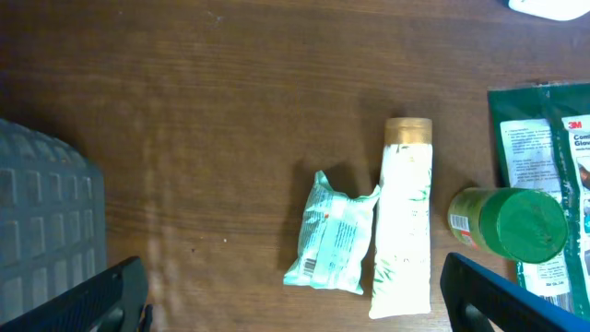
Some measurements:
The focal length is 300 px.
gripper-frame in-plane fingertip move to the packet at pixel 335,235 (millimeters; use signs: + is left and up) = (-41, -128)
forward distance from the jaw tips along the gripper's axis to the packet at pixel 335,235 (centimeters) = 18
